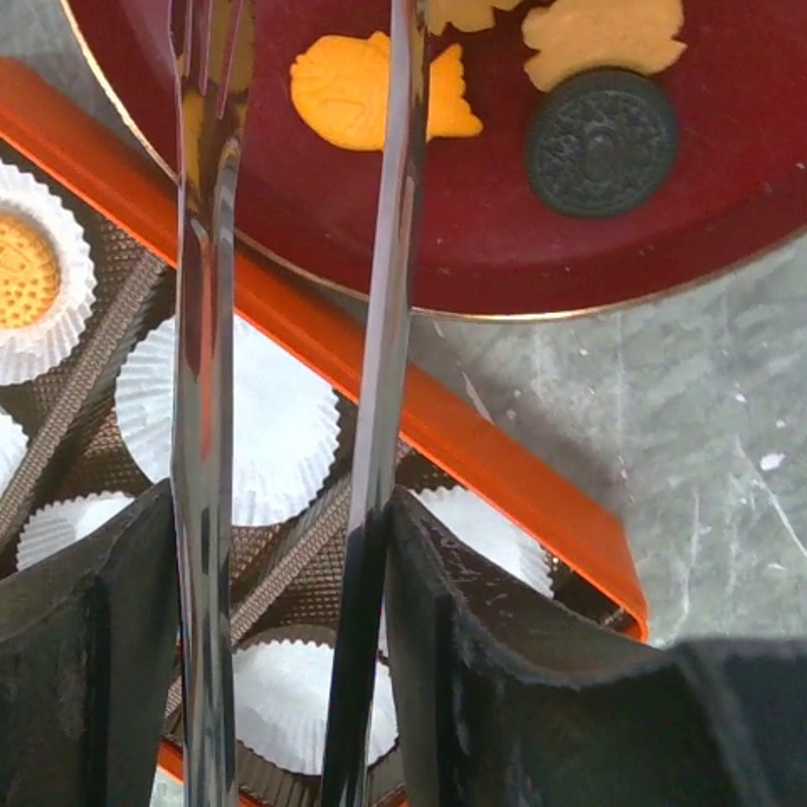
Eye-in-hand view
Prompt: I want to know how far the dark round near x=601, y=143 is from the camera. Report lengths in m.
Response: 0.22 m

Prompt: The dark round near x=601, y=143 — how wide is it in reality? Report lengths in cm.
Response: 4 cm

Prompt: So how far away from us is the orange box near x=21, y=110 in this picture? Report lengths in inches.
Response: 9 in

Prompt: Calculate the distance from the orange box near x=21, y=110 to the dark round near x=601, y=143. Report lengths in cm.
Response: 19 cm

